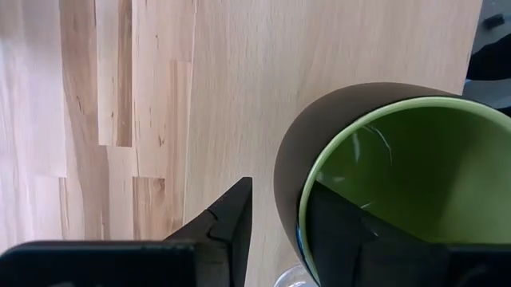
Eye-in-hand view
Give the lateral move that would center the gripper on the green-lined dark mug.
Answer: Relative to the jaws, the side-to-side position of the green-lined dark mug is 0.073m to the right.
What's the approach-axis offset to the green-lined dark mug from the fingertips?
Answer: Looking down the gripper's axis, the fingertips are behind the green-lined dark mug by 0.042m.
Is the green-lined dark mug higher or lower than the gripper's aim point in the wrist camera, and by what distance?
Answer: In the wrist view, the vertical jog that puts the tool tip in line with the green-lined dark mug is 0.006m up.
